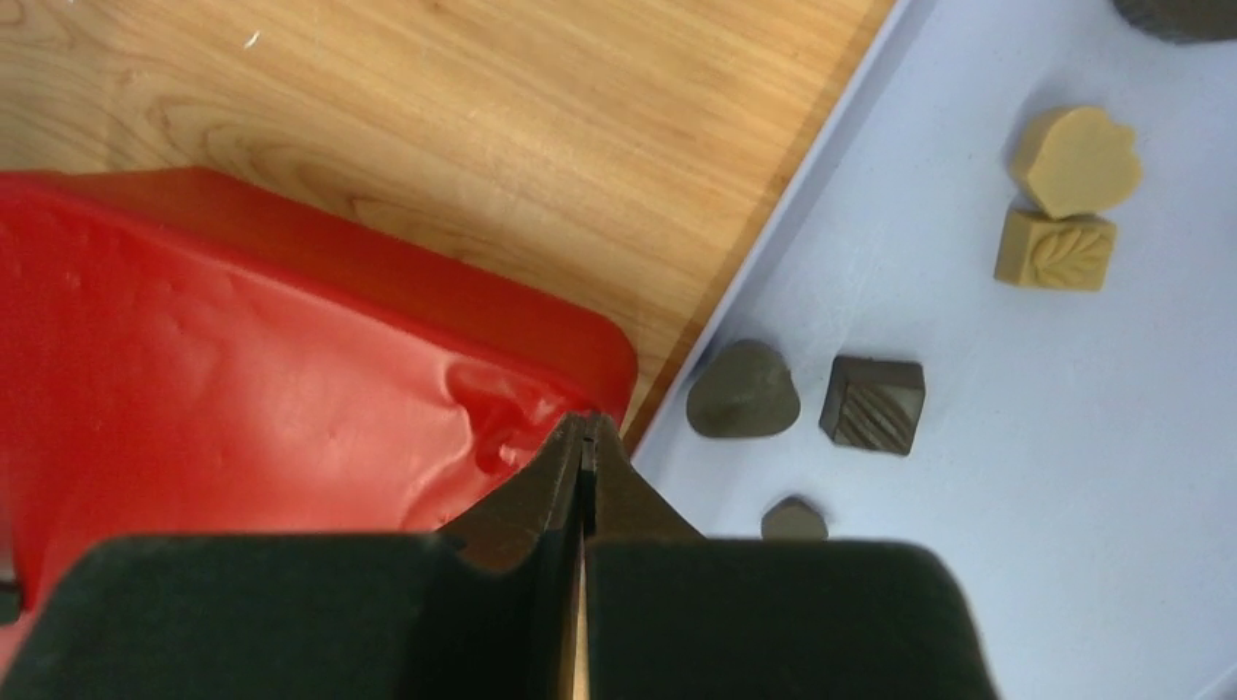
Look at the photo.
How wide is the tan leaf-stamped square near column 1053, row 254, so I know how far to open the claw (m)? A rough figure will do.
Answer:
0.02 meters
